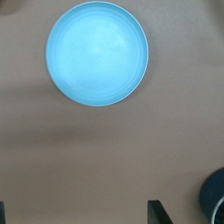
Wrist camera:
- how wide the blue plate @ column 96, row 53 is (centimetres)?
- 20.3cm
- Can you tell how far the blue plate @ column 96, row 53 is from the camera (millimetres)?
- 487mm
